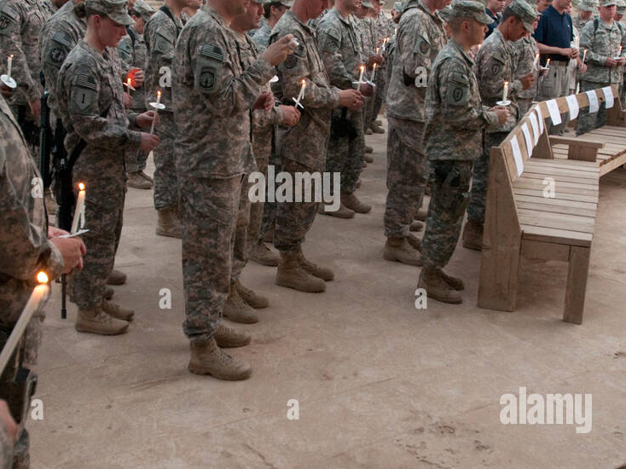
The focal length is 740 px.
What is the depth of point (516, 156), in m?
5.887
